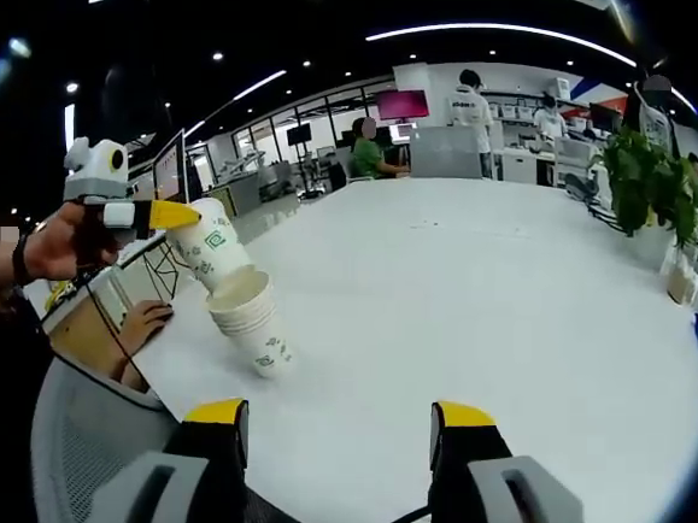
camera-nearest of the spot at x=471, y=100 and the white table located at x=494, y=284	the white table located at x=494, y=284
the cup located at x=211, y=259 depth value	8 inches
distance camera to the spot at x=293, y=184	206 inches
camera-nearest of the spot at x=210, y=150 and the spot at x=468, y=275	the spot at x=468, y=275
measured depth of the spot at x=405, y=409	8 inches
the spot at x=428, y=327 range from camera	12 inches
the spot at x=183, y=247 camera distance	8 inches
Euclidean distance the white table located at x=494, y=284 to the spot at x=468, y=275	2 inches
